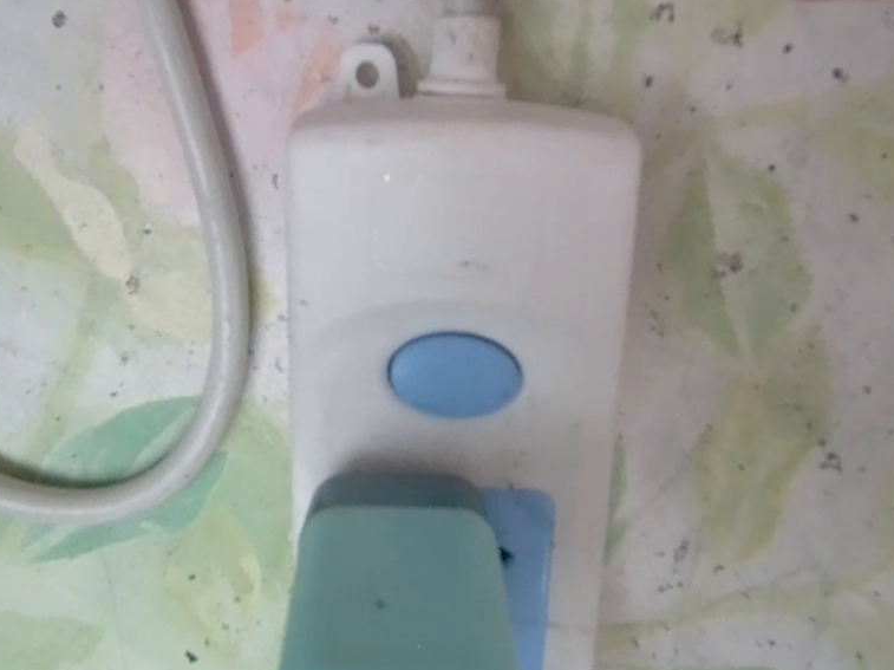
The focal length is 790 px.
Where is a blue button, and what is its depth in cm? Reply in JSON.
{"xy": [454, 373], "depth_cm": 11.7}
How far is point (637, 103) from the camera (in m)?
0.14
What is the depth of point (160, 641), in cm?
16.8
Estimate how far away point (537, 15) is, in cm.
13.3
